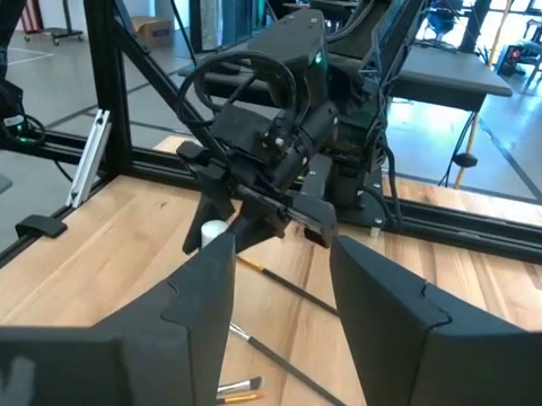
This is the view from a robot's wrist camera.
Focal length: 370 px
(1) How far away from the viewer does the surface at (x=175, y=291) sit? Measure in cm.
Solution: 6.7cm.
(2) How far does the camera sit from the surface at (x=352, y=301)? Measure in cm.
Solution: 8.9cm.
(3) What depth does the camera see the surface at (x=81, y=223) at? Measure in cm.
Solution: 47.7cm.
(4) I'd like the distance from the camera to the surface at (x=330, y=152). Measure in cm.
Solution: 51.3cm.
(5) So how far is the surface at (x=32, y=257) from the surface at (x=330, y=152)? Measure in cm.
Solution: 39.9cm.
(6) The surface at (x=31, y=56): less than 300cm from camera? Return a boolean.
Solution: False
